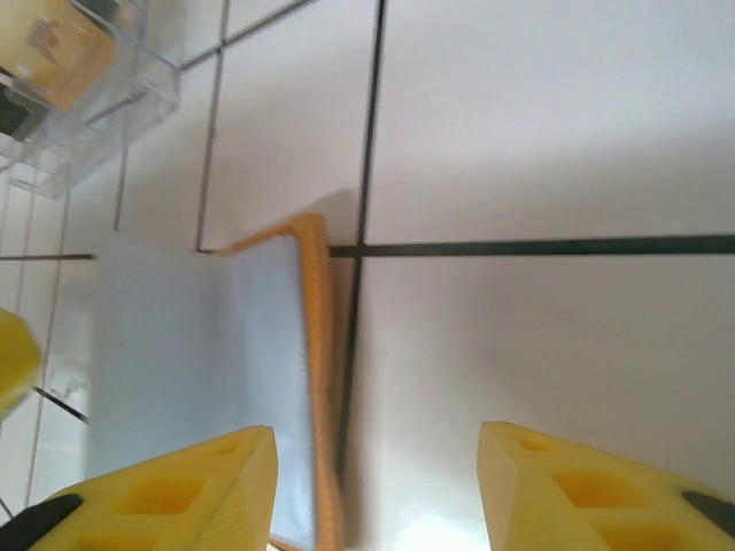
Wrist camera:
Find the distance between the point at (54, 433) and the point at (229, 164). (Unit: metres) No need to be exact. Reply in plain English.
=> The actual distance between the point at (54, 433) and the point at (229, 164) is close to 0.24 metres.
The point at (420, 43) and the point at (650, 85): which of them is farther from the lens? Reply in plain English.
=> Of the point at (420, 43) and the point at (650, 85), the one farther from the camera is the point at (420, 43).
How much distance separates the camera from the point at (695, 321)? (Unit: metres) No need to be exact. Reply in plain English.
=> The point at (695, 321) is at a depth of 0.09 metres.
